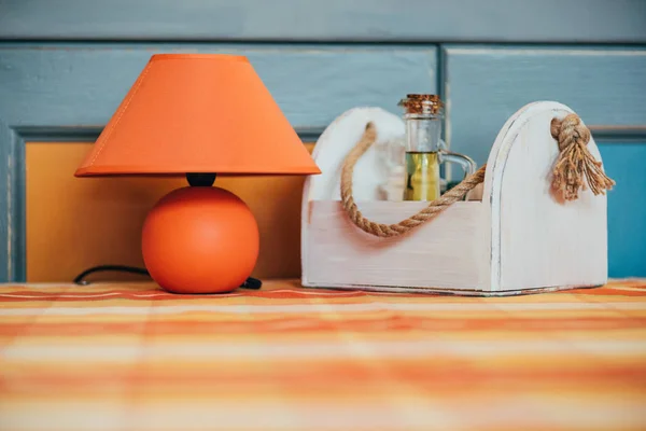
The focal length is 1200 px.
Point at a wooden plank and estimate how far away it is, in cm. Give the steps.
Pixel: (542, 212)
Opposite edges: (518, 115), (559, 286)
Span in the image = √((559 − 518)² + (286 − 115)²) = 176 px
True span ≈ 17.4 cm
Distance from the camera = focal length × true span / span in the image = 1200 × 17.4 / 176 = 118.6 cm
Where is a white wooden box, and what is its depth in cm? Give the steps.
Pixel: (463, 231)
Opposite edges: (302, 231), (605, 216)
Span in the image = √((605 − 302)² + (231 − 216)²) = 303 px
True span ≈ 30.3 cm
Distance from the camera = focal length × true span / span in the image = 1200 × 30.3 / 303 = 120.0 cm
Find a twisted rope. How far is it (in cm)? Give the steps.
Pixel: (561, 179)
Opposite edges: (341, 200), (600, 162)
Span in the image = √((600 − 341)² + (200 − 162)²) = 262 px
True span ≈ 25.9 cm
Distance from the camera = focal length × true span / span in the image = 1200 × 25.9 / 262 = 118.6 cm
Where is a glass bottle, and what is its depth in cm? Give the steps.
Pixel: (426, 148)
Opposite edges: (422, 95), (430, 199)
Span in the image = √((430 − 422)² + (199 − 95)²) = 104 px
True span ≈ 10.8 cm
Distance from the camera = focal length × true span / span in the image = 1200 × 10.8 / 104 = 124.6 cm
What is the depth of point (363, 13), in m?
1.452
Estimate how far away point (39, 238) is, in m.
1.408
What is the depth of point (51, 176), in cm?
140.6
